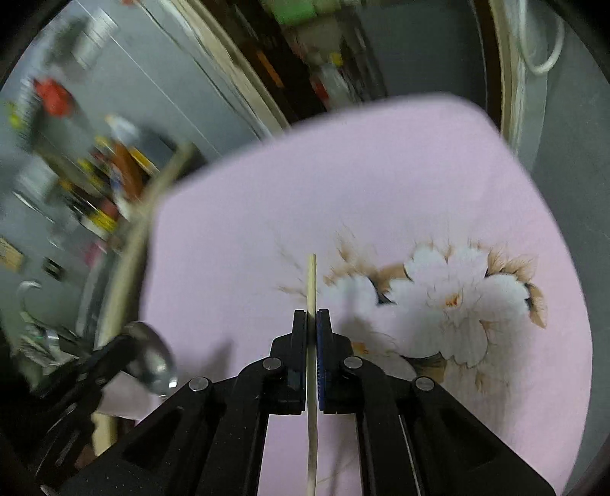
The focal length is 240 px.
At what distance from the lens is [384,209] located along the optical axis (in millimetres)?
191

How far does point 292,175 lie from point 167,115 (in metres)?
0.52

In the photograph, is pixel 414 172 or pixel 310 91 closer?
pixel 414 172

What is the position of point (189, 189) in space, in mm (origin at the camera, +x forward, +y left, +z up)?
(307, 174, 100)

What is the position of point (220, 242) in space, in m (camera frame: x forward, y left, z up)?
(0.259, 0.099, 0.017)

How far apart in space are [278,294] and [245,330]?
46 millimetres

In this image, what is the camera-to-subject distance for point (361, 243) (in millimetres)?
189

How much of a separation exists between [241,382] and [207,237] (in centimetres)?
23.4

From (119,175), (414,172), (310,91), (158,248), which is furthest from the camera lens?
(310,91)

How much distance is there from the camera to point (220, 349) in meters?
0.20

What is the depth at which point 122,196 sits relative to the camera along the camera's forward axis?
1.791 ft

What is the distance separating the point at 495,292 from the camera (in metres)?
0.12

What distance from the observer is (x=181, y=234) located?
0.29 meters

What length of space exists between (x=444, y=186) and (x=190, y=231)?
298 mm

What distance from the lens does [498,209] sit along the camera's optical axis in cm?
13.8

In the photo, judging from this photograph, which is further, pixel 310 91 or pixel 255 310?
pixel 310 91

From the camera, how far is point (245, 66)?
1.325 ft

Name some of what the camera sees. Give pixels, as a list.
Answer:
- pale wooden chopstick (311, 279)
